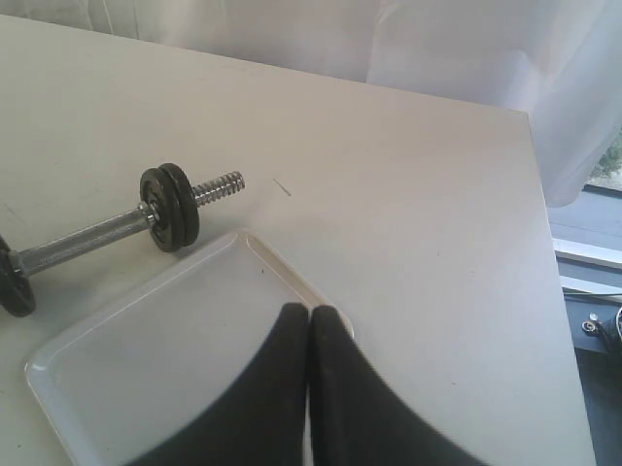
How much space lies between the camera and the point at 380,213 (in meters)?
0.65

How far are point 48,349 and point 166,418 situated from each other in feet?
0.47

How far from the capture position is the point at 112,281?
0.55 meters

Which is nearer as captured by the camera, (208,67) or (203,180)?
(203,180)

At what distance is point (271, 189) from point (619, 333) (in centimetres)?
116.0

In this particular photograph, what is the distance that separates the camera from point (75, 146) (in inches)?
27.29

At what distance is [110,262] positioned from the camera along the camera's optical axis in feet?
1.84

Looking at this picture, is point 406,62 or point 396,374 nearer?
point 396,374

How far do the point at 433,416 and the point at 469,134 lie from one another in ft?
1.56

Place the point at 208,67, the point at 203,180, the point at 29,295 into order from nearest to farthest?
the point at 29,295
the point at 203,180
the point at 208,67

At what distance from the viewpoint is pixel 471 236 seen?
636 mm

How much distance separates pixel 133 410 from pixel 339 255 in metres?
0.28

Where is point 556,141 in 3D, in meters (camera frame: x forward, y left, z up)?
(0.880, -0.448, 0.132)

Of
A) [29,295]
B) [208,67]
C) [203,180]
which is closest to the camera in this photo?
[29,295]

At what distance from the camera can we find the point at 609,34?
2.428 ft

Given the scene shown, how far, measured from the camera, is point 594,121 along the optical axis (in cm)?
83.0

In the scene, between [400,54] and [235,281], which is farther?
[400,54]

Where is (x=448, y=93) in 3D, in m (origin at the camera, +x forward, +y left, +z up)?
(0.888, -0.256, 0.222)

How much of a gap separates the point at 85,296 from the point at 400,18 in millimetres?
643

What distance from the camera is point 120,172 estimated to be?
666 mm

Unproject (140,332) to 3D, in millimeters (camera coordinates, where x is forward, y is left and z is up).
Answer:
(504, 177, -124)

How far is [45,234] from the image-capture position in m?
0.58

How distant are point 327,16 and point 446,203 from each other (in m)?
0.39
